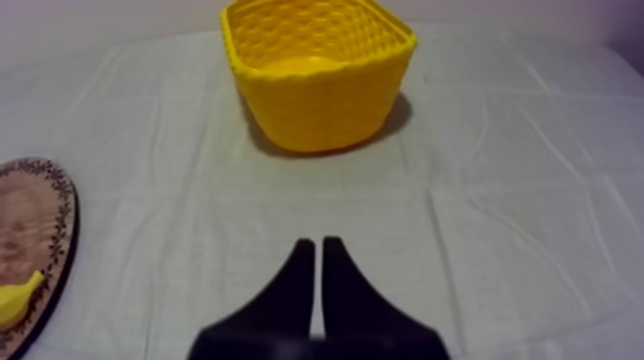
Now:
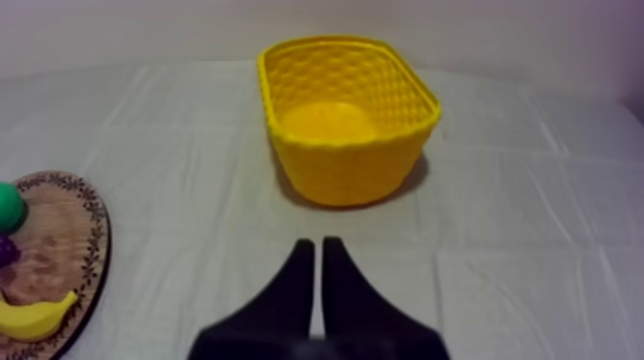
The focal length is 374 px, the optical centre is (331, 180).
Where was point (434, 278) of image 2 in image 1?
[431, 217]
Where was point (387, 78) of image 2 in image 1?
[358, 24]
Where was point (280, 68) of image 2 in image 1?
[245, 24]
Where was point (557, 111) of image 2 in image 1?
[540, 52]
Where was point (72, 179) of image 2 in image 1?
[40, 163]
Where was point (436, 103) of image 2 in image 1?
[410, 34]
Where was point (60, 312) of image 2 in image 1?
[26, 295]
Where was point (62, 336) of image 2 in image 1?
[30, 321]
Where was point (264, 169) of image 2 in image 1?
[235, 126]
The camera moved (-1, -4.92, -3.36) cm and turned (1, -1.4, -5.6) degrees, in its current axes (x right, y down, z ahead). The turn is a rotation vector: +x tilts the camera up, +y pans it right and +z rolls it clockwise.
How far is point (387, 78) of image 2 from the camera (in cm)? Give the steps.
In image 1: (358, 24)
Lens distortion: too large to triangulate
Depth ≈ 46.6 cm
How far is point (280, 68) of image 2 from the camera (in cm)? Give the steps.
In image 1: (245, 24)
Lens distortion: too large to triangulate
Depth ≈ 45.9 cm
